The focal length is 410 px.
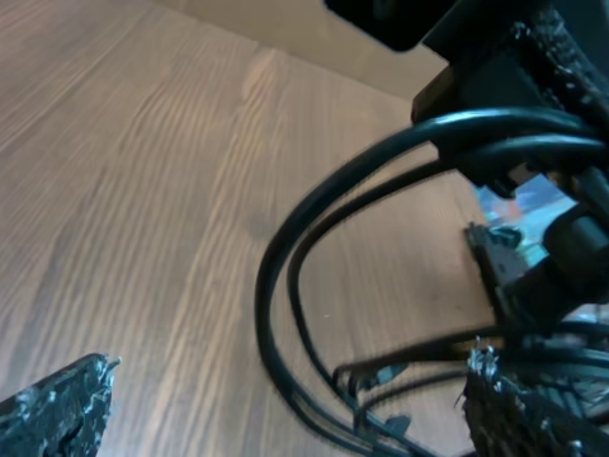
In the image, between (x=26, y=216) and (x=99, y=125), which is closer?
(x=26, y=216)

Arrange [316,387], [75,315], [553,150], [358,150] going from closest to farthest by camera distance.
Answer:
[553,150] → [75,315] → [316,387] → [358,150]

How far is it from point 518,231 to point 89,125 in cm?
59.5

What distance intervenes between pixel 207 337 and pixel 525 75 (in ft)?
0.997

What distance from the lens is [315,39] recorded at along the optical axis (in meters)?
0.831

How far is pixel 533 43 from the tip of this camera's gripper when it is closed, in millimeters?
120

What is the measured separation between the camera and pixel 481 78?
5.46 inches

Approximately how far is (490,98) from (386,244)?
0.402 meters

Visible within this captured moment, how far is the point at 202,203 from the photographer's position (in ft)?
1.505

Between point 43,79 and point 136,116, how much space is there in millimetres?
121

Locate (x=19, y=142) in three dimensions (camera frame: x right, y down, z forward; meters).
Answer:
(-0.298, -0.090, 0.420)

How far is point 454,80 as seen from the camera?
0.151 metres

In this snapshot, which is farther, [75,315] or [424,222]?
[424,222]

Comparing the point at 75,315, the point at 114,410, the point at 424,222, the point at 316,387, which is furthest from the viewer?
the point at 424,222

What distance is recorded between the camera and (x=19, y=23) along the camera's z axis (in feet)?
1.868

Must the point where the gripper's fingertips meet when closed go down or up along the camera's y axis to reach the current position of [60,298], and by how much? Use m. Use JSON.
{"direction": "down", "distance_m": 0.023}

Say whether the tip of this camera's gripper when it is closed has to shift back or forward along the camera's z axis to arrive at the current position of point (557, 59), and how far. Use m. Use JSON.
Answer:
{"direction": "forward", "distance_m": 0.022}

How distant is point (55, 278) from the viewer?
0.335 m

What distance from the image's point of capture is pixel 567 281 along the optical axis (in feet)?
1.428

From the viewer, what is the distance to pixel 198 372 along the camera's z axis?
326 millimetres

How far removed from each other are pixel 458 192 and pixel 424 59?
33.1cm

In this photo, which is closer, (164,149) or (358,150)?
(164,149)

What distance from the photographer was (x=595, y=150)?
104 mm

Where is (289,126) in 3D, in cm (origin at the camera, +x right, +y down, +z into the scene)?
(-2.3, -15.9, 64.5)

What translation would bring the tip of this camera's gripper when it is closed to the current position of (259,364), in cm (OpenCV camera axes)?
(-3.5, 8.3, 25.6)

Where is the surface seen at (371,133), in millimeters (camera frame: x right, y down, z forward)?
(117, -166, 730)

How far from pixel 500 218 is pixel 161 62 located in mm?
585
